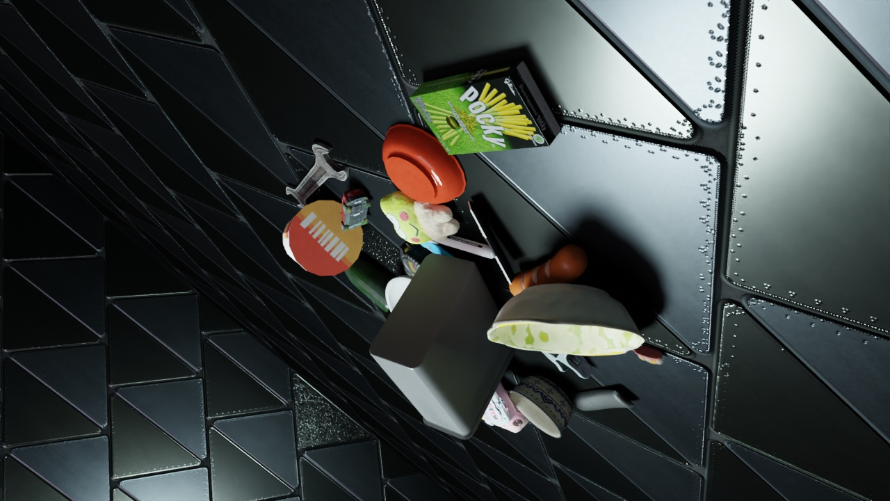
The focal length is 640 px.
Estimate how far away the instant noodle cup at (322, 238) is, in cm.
110.2
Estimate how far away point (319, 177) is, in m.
1.046
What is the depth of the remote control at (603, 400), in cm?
102.8
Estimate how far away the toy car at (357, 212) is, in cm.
100.2
